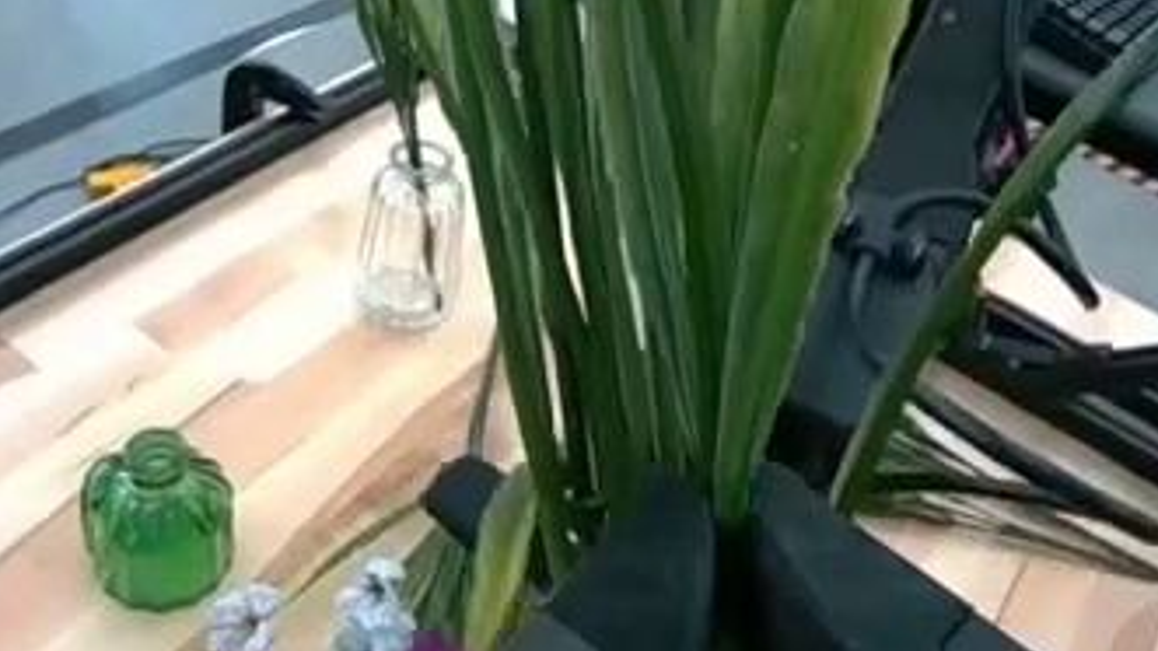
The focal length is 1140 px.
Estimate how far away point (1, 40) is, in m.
2.239
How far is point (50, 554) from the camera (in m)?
0.536
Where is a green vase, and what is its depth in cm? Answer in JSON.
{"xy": [155, 498], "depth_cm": 49.8}
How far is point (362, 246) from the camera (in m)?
0.673
